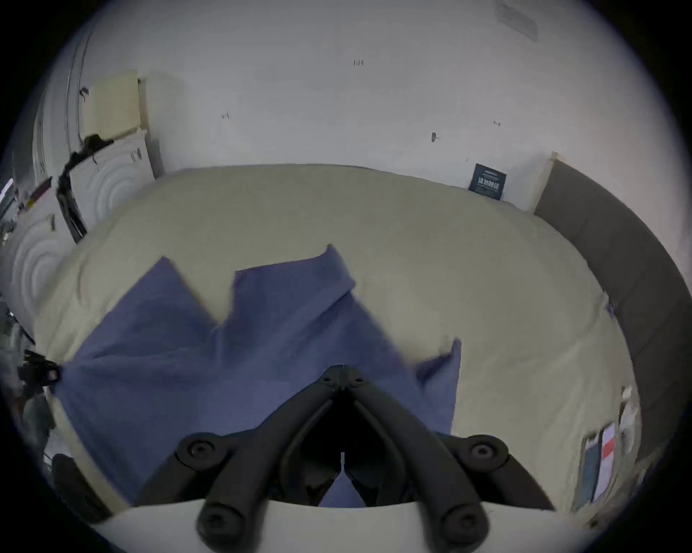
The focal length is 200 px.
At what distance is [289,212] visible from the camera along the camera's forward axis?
0.435 meters

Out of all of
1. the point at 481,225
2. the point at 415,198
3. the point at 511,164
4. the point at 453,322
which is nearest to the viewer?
the point at 453,322

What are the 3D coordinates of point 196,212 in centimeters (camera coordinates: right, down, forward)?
(-39.7, -17.0, 43.3)

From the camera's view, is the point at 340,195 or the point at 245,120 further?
the point at 245,120

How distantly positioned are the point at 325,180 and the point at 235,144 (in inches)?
24.57

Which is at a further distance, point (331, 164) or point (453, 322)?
point (331, 164)

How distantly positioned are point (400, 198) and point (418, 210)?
0.087 m

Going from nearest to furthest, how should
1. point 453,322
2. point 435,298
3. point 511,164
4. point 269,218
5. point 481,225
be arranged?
1. point 453,322
2. point 435,298
3. point 269,218
4. point 481,225
5. point 511,164

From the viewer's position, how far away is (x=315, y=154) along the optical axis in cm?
80.3

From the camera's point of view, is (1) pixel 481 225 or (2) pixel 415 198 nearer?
(1) pixel 481 225

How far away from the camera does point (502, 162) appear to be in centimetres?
65.1

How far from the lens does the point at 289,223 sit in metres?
0.399

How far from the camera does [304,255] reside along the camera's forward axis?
32.5cm

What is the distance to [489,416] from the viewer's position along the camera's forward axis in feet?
0.517

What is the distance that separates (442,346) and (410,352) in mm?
45

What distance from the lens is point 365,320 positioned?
24.2 cm

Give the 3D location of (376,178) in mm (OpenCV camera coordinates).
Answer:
(110, -356, 683)

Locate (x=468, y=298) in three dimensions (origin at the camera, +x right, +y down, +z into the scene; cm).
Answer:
(18.7, 3.3, 27.8)

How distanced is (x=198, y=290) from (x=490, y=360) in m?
0.417

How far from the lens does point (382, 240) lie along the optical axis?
373 mm

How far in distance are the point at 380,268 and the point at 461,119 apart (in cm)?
80.6

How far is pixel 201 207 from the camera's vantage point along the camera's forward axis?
45.7 centimetres

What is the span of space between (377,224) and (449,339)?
27.2cm
